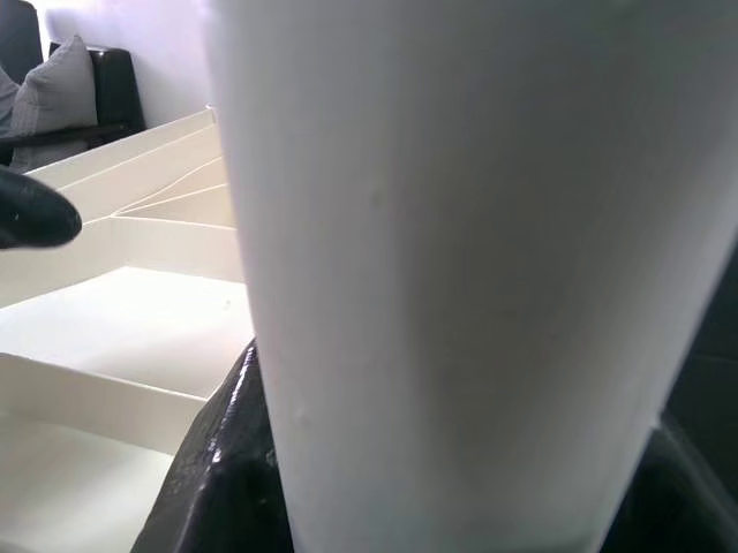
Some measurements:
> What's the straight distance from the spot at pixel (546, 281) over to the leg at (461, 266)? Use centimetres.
0.9
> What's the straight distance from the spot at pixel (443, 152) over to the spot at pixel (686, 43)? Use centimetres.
2.2
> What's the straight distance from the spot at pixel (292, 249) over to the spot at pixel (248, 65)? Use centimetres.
2.0
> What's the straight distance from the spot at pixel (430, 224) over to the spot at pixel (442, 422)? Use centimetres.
2.5
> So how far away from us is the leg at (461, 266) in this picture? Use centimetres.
4.8
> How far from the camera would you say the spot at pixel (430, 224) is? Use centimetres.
4.7
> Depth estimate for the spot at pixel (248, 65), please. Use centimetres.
4.8
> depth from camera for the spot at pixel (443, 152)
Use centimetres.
4.4
